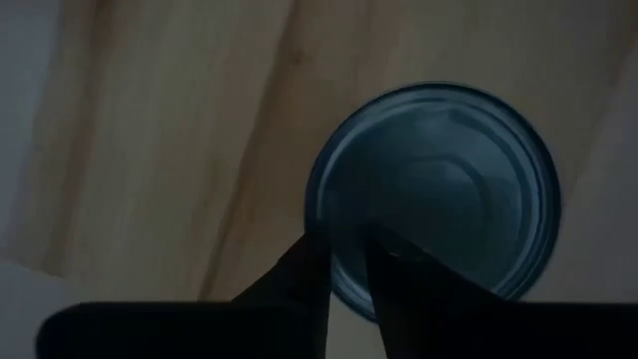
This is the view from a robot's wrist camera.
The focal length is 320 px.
Looking at the image, how far left or right of the fingertips is the silver-blue tin located at <437, 194>?
Options: 0.027 m left | 0.027 m right
-> 0.027 m right
Need the vertical delta between the gripper's pointing axis and the silver-blue tin located at <437, 194> in tool coordinates.
-> 0.016 m up.
